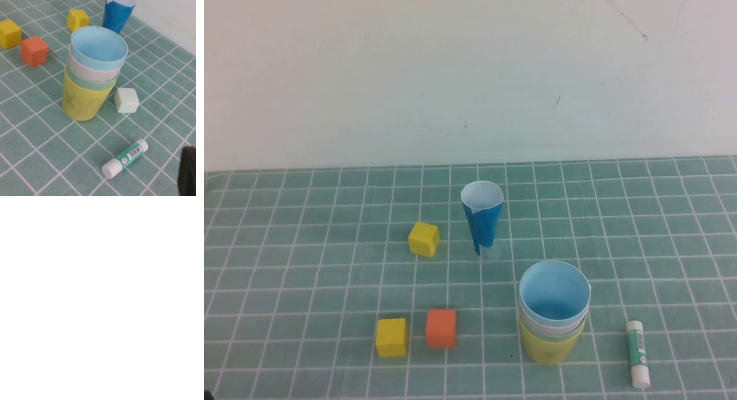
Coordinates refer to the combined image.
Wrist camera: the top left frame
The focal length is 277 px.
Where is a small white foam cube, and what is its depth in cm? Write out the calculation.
Position in the image: (127, 100)
Edges: (126, 88), (126, 113)
Size in the image = 113 - 88 = 25 px
Actual size: about 4.7 cm
Depth = focal length * actual size / size in the image = 277 * 4.7 / 25 = 52.1 cm
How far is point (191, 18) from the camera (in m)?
0.662
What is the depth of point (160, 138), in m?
0.495
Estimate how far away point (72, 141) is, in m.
0.448
